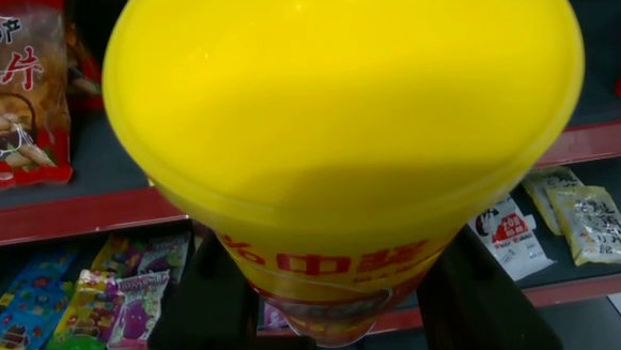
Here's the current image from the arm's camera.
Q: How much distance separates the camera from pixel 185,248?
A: Approx. 29.5 inches.
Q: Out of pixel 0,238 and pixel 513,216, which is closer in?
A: Pixel 0,238.
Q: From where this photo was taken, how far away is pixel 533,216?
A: Approx. 29.4 inches.
